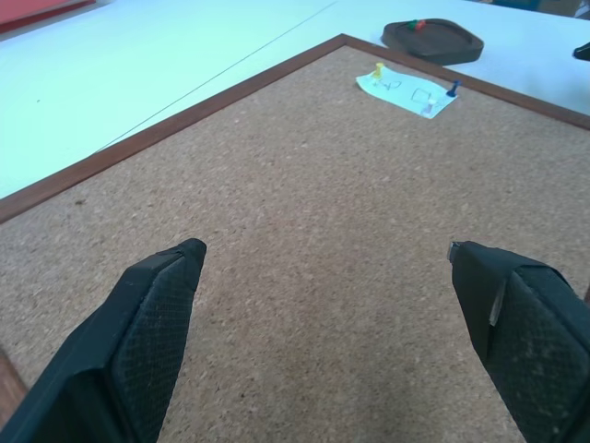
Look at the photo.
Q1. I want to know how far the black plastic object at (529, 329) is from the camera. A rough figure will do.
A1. 7 centimetres

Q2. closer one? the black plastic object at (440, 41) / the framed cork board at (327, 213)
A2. The framed cork board

